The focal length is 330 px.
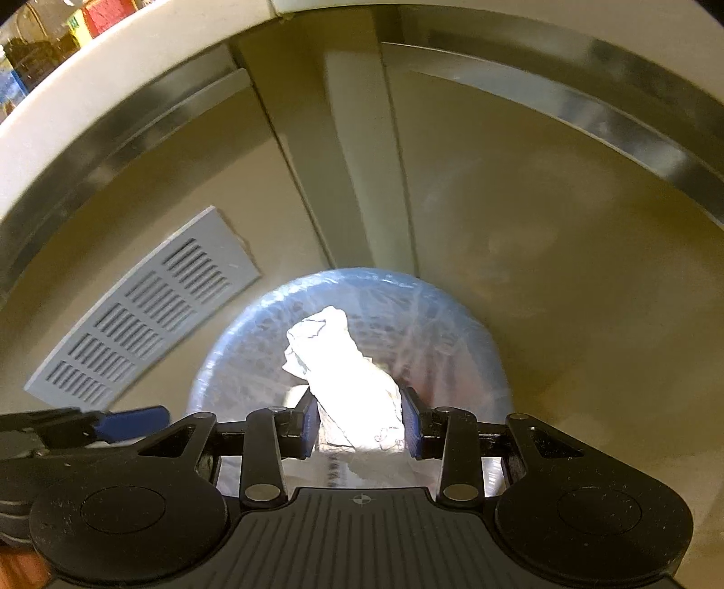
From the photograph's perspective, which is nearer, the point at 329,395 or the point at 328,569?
the point at 328,569

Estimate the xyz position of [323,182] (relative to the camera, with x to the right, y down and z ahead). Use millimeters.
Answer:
(-30, -102, 253)

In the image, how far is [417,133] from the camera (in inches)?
6.25

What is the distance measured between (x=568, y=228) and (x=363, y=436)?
115 millimetres

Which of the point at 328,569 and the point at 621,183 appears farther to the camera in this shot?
the point at 621,183

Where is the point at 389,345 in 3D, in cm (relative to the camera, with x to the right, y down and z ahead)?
(2.8, 3.3, 32.6)

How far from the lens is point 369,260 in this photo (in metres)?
0.350

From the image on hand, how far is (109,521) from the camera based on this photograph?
0.037 m

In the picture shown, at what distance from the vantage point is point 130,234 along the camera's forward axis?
17.7 centimetres

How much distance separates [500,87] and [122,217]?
0.214 metres

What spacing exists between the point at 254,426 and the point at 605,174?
5.30 inches

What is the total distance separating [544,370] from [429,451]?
0.140 m

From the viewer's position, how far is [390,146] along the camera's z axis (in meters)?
0.188

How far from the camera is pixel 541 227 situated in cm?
12.9

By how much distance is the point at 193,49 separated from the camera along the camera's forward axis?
11.4 cm

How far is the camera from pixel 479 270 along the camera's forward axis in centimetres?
19.8

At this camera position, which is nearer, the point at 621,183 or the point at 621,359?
the point at 621,183
